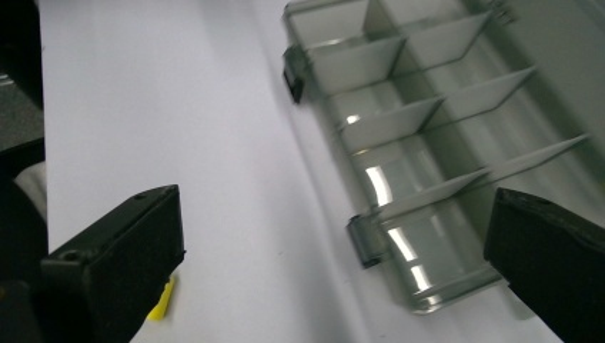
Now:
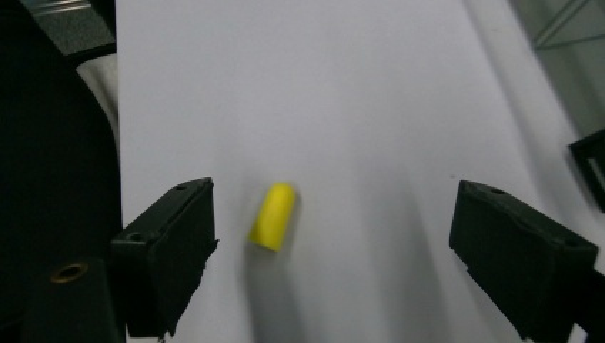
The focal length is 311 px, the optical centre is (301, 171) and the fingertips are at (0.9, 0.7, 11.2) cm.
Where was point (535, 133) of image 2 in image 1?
[334, 216]
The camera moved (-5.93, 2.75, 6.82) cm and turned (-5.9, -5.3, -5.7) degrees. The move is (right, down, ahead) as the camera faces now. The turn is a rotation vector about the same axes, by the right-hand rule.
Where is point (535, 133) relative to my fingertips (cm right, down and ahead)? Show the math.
Match in image 1: (334, 216)
Lens distortion: small
Corrected for the turn = (334, 216) rotated by (5.9, 5.3, 5.7) degrees = (360, 189)
Parallax in x = 360 − 535 = -175 px
Pixels from centre = 360 − 301 = 59 px
Depth = (focal length × move right − pixels from centre × move ahead) / parallax = (311 × (-5.93) − 59 × 6.82) / (-175) = (-1844.23 − 402.38) / (-175) = -2246.61 / (-175) = 12.8 cm
Right of the camera = (x − centre x) × depth / focal length = (535 − 301) × 12.8 / 311 = 9.6 cm
Down from the camera = (y − centre y) × depth / focal length = (133 − 171) × 12.8 / 311 = -1.6 cm
From the fingertips = (right, down, depth) − fingertips = (9.6, -1.6, 12.8) − (0.9, 0.7, 11.2) = (8.7, -2.3, 1.6) cm
Between the fingers? no
